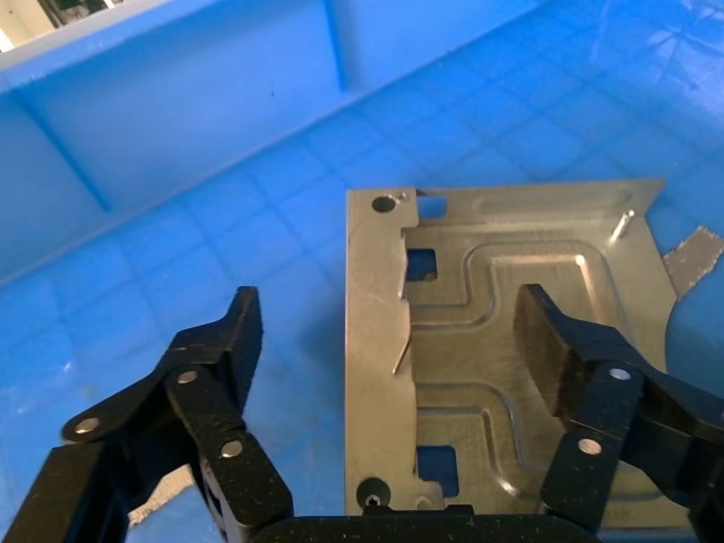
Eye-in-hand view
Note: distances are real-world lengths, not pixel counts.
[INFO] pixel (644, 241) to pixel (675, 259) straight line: 0.014 meters
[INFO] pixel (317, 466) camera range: 0.172 meters
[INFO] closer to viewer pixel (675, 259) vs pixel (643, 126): pixel (675, 259)
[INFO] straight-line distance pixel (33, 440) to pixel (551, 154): 0.265 meters
